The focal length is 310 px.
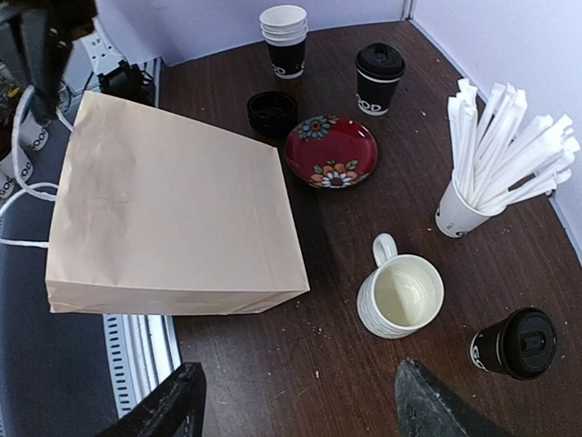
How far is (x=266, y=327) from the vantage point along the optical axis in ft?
1.335

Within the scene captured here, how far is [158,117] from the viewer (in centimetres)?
30.4

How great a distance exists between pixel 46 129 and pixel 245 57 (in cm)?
57.7

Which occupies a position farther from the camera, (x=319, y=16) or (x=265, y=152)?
(x=319, y=16)

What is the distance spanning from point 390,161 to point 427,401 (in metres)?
0.486

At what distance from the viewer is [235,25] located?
690 millimetres

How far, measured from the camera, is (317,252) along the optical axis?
0.450 metres

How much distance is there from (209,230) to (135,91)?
415mm

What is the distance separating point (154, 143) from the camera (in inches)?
11.30

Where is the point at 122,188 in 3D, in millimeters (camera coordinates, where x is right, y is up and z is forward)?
(-155, 24, 246)

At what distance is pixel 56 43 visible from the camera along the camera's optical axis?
0.152 m

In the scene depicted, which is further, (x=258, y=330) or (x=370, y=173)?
(x=370, y=173)

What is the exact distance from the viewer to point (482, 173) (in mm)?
354

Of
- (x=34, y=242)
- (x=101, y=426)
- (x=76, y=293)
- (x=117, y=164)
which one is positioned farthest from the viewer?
(x=34, y=242)

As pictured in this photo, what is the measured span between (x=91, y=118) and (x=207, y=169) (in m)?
0.138

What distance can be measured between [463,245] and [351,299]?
0.658 ft

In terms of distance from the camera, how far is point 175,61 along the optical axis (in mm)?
729

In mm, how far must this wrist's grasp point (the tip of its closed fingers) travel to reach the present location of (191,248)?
207

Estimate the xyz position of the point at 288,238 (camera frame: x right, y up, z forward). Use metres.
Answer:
(-0.008, -0.027, 0.365)

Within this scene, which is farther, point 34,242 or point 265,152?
point 34,242

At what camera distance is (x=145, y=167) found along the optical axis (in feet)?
0.890

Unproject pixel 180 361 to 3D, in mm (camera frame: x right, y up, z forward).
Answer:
(-165, -208, 388)

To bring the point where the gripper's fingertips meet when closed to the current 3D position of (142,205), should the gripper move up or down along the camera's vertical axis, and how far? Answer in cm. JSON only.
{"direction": "up", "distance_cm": 6.4}

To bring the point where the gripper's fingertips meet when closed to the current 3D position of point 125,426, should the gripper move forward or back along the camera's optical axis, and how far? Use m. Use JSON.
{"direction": "back", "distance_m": 0.039}

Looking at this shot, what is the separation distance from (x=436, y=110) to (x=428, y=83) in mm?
88

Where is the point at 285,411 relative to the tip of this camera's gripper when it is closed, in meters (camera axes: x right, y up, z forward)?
(-0.014, -0.205, 0.262)

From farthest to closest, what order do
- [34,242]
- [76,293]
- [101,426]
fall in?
[34,242] > [101,426] > [76,293]
